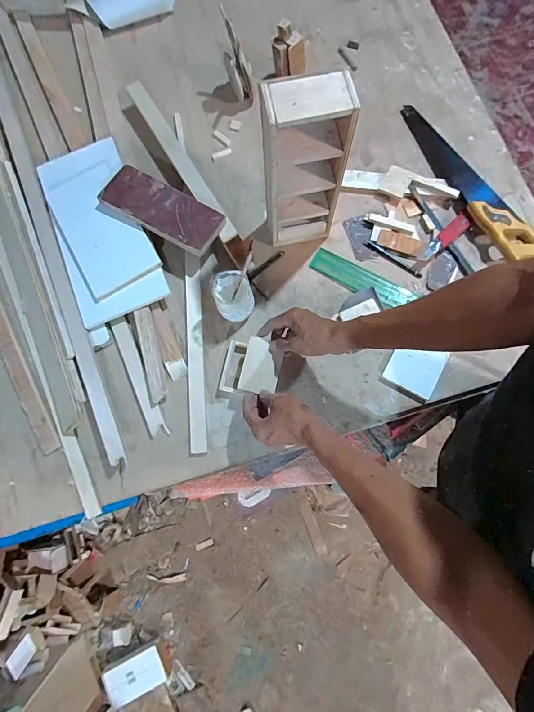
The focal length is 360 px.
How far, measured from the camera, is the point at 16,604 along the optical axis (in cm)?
106.0

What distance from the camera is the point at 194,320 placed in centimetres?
65.6

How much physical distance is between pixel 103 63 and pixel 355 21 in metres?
0.575

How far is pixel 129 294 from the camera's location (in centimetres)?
65.4

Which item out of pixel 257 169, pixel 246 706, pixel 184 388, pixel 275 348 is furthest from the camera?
pixel 246 706

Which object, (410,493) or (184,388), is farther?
(184,388)

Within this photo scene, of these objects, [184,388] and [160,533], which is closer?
[184,388]

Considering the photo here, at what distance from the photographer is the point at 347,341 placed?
0.492 metres

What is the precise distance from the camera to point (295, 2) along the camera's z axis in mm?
875

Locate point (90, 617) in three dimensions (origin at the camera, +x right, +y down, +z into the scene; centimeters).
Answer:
(-58.3, 86.5, 122.9)

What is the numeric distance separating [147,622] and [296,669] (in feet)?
1.696

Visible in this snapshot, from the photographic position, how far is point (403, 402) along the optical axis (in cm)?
62.1

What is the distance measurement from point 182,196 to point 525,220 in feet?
2.139

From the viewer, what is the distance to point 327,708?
1.161 m

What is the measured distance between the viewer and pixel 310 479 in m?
0.696

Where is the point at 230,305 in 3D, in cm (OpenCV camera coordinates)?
(-6.2, -8.7, 61.2)

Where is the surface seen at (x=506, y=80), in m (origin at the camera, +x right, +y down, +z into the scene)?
(0.991, -1.140, 1.418)

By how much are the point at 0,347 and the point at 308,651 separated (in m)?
1.273

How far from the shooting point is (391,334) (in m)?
0.455

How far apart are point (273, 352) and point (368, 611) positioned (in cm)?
112.4

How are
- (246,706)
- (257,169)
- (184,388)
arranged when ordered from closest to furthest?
(184,388)
(257,169)
(246,706)

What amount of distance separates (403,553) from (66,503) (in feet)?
1.835

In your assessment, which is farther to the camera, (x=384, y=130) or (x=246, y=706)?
(x=246, y=706)
